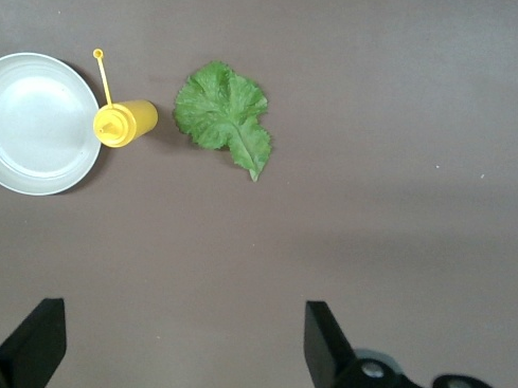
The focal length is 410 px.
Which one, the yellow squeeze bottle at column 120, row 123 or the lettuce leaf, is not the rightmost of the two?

The yellow squeeze bottle.

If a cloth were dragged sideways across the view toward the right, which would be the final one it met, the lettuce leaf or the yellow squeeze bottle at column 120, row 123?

The lettuce leaf.

